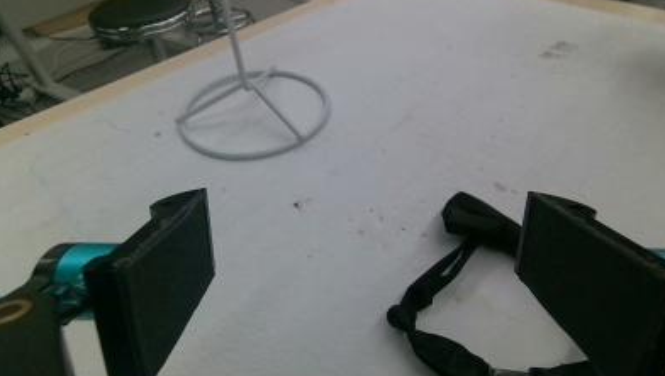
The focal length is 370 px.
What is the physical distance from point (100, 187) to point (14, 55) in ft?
6.527

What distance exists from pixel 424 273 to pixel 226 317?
0.112 metres

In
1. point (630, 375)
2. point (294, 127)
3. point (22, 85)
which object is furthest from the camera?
point (22, 85)

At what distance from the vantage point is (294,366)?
7.11 inches

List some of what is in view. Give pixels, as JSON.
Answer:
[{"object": "bow tie", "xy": [467, 266]}]

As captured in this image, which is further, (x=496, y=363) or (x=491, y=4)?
(x=491, y=4)

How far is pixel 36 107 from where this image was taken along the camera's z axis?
148.0cm

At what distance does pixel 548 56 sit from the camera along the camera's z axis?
0.397m

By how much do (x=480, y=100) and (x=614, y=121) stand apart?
0.110m

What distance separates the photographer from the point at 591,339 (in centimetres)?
7.3

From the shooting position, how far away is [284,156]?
0.960 feet

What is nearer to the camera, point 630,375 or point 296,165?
point 630,375

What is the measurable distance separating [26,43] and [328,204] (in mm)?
1717

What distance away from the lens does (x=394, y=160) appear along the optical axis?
28.7cm

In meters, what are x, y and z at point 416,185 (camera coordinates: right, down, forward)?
(0.061, -0.002, 0.267)

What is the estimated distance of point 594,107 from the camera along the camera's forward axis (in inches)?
13.03

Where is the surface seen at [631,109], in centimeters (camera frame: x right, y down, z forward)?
(26.6, -7.0, 32.8)

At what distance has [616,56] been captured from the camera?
0.395 m
